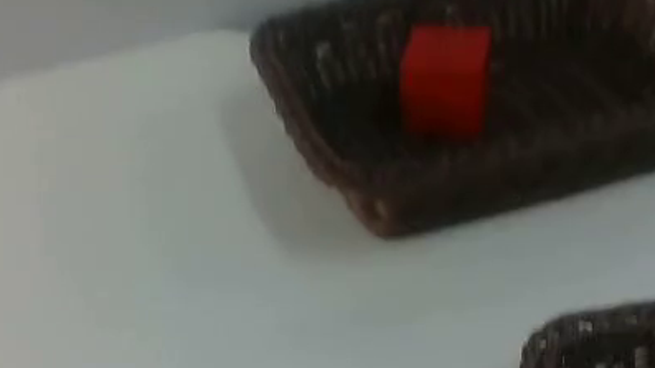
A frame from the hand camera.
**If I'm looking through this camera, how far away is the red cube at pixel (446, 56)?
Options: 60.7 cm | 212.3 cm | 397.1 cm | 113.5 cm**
60.7 cm

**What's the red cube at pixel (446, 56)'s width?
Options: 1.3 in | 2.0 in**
2.0 in

